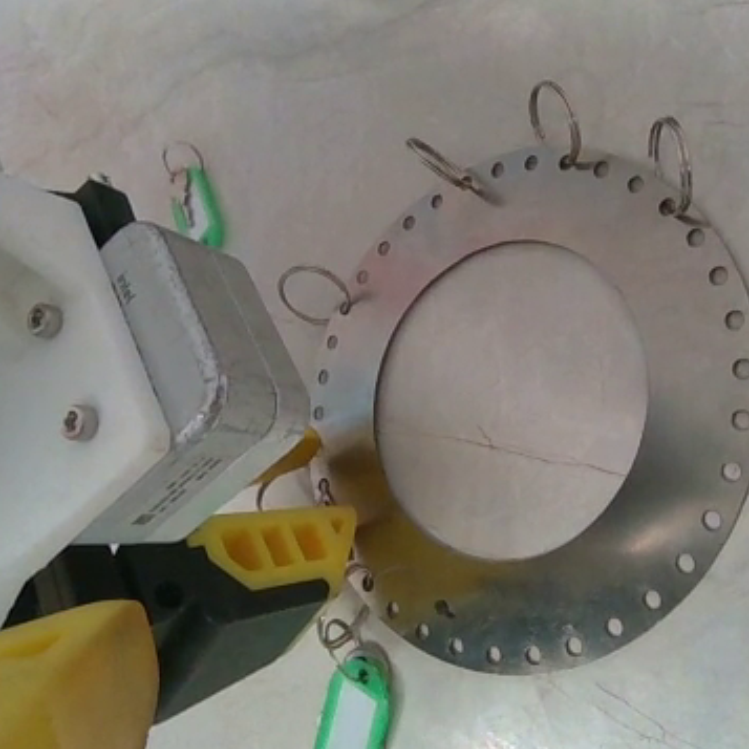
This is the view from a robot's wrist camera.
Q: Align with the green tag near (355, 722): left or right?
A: left
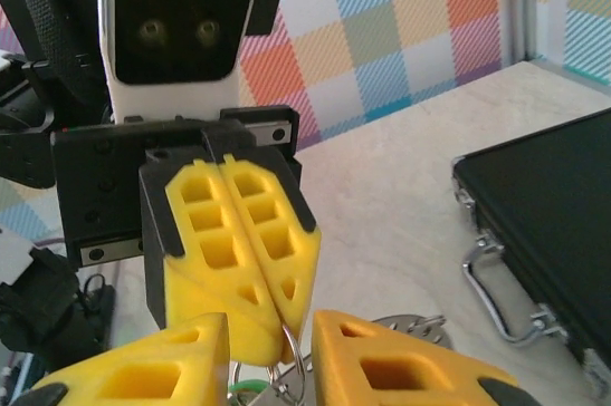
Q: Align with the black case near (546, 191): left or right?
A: right
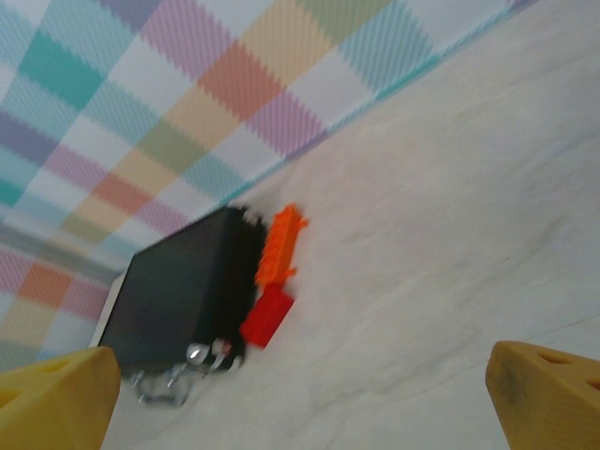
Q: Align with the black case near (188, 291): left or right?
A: left
